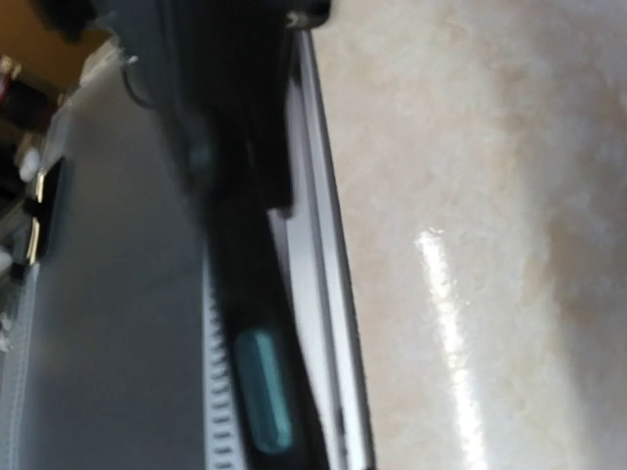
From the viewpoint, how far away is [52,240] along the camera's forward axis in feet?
2.09

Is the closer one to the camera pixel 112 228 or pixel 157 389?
pixel 157 389

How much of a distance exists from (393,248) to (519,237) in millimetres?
79

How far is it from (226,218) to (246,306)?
0.049 feet

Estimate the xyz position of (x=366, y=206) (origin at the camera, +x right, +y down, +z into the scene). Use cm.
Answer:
(3.9, -2.0, 33.2)

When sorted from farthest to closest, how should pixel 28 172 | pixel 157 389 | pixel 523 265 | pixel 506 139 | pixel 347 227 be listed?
pixel 28 172, pixel 157 389, pixel 347 227, pixel 506 139, pixel 523 265

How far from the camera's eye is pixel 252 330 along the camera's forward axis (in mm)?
74

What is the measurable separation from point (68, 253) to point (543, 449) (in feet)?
1.85

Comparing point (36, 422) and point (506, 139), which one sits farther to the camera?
point (36, 422)

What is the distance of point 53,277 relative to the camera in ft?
1.95

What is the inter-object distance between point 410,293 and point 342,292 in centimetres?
4.9

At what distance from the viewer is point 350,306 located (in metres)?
0.31

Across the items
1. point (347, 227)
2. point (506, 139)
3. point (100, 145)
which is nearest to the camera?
point (506, 139)

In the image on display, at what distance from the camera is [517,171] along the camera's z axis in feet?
0.90

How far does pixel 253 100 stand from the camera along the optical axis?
0.10 metres

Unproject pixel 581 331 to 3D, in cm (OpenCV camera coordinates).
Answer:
(13.3, 4.7, 22.4)

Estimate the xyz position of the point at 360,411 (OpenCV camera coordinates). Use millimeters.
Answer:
(30, 103, 282)

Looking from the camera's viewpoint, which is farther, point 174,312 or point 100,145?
point 100,145

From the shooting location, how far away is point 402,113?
1.119 ft

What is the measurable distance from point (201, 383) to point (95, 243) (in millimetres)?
266

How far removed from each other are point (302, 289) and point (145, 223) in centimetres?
22.7

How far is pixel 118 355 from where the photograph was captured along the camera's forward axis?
0.45 meters

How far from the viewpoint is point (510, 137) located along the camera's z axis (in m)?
0.28
